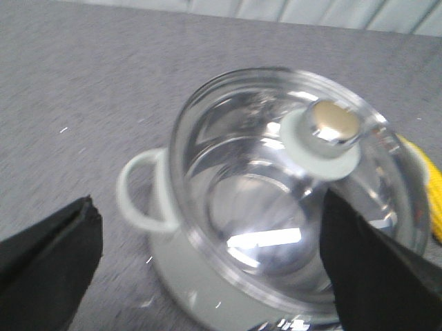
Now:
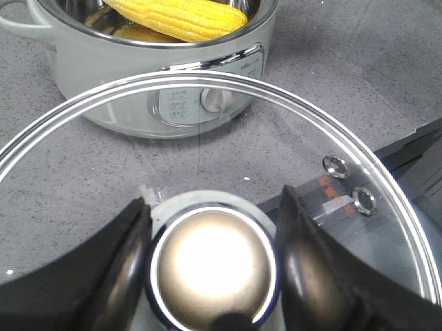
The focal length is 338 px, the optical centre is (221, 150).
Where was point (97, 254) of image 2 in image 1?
on the gripper
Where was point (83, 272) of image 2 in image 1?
on the gripper
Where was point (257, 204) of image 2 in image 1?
out of view
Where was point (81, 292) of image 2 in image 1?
on the gripper
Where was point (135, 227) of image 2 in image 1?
on the gripper
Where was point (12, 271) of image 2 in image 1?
out of view
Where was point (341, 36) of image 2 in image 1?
out of view
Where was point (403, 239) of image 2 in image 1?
out of view
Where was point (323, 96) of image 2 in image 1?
hidden
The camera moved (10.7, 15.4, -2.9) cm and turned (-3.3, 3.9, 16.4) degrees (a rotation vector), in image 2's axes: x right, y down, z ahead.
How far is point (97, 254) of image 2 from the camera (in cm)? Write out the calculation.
Match in image 1: it moves with the camera, so can't triangulate
Depth by eye ≈ 8.1 cm
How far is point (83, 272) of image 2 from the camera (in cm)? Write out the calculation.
Match in image 1: it moves with the camera, so can't triangulate
Depth by eye ≈ 7.3 cm
